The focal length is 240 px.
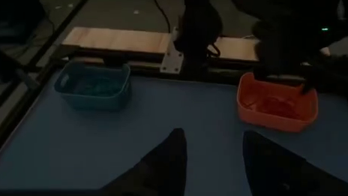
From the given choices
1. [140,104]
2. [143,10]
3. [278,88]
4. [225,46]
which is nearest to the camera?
[278,88]

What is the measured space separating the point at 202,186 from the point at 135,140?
166 millimetres

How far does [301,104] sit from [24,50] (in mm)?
2267

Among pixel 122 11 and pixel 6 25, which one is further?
pixel 122 11

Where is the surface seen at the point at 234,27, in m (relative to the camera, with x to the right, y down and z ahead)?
(0.514, -0.597, 2.025)

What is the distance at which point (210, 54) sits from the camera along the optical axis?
61.1 cm

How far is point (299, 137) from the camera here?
1.558 ft

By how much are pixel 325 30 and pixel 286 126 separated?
21.4 centimetres

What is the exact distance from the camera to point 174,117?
535 mm

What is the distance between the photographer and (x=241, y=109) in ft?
1.559

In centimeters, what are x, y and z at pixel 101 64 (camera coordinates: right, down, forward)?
(-18.6, -8.6, 65.1)

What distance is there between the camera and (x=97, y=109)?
1.842 ft

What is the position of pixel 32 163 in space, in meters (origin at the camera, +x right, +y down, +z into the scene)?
(-0.274, 0.128, 0.493)

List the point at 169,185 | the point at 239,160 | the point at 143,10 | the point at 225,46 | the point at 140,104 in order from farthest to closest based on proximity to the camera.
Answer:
the point at 143,10
the point at 225,46
the point at 140,104
the point at 239,160
the point at 169,185

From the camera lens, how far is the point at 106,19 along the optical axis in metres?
2.371

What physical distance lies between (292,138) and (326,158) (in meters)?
0.070

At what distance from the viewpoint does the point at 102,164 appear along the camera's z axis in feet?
1.567

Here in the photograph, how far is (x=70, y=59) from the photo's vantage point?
67.0cm

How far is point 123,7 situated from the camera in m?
2.505

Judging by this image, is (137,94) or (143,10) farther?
(143,10)

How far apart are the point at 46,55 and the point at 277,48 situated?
2120 mm

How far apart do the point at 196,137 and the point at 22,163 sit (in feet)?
1.133

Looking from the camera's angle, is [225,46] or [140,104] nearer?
[140,104]
